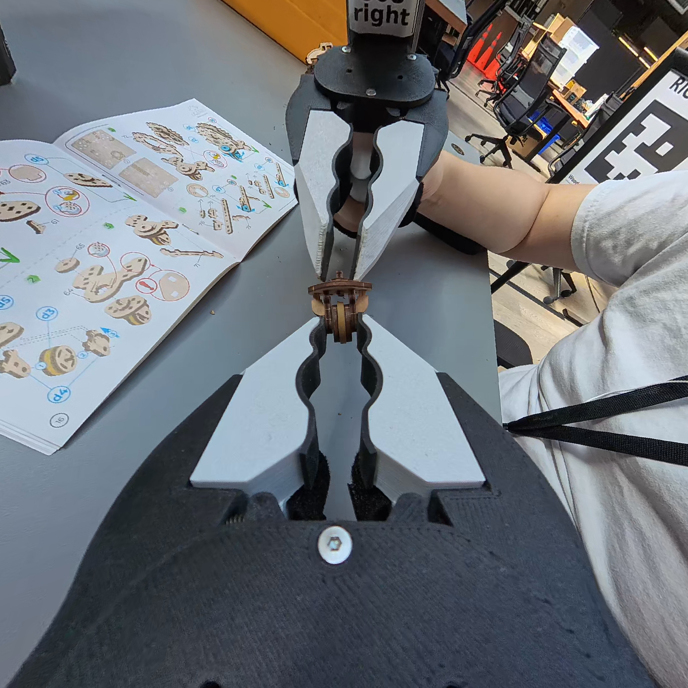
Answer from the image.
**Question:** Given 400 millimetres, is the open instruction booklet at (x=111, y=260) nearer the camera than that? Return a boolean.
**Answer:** True

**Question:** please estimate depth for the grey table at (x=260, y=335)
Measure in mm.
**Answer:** 198 millimetres

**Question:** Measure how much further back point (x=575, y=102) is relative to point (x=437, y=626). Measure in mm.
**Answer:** 3605 millimetres

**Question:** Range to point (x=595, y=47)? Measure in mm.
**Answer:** 4090 millimetres

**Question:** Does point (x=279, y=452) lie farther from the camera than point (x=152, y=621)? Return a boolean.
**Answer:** True

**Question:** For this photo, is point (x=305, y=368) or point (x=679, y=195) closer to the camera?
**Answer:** Point (x=305, y=368)

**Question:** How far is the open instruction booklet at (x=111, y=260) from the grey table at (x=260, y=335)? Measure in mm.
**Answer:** 93 millimetres

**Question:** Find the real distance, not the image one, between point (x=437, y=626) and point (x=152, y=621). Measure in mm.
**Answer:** 41 millimetres

